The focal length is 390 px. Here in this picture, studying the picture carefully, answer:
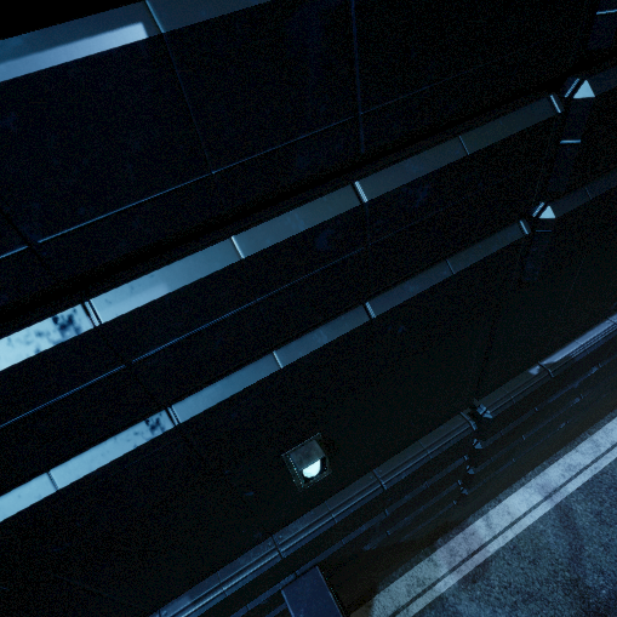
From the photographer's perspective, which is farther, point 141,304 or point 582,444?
point 582,444

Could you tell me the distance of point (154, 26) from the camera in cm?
134

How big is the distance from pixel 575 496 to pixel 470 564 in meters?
3.21

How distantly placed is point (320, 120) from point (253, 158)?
36cm

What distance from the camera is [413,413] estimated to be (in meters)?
4.59

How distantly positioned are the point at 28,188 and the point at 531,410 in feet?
23.3

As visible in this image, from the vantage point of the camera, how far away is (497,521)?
955 centimetres

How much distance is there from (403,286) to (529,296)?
88.9 inches

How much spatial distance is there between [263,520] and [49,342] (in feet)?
11.2

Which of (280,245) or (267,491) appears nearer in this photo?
(280,245)

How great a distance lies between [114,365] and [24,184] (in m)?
0.93

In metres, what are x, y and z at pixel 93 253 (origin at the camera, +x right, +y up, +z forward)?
(-0.90, 0.22, 1.61)

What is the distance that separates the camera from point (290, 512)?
14.6ft

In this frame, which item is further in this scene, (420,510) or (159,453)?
(420,510)

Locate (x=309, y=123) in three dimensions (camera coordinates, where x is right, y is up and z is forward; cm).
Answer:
(0, 83, 177)

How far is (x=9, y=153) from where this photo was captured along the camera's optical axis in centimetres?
130

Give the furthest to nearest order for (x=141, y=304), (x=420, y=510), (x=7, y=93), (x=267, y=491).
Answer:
(x=420, y=510)
(x=267, y=491)
(x=141, y=304)
(x=7, y=93)

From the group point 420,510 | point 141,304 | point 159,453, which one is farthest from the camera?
point 420,510

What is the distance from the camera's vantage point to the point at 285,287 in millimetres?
2233

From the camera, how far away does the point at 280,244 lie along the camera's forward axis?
6.73ft

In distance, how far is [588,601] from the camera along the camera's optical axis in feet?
26.9

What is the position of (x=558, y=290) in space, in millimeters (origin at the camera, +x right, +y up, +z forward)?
(2927, 204, 4612)

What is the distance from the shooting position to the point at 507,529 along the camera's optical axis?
30.9ft
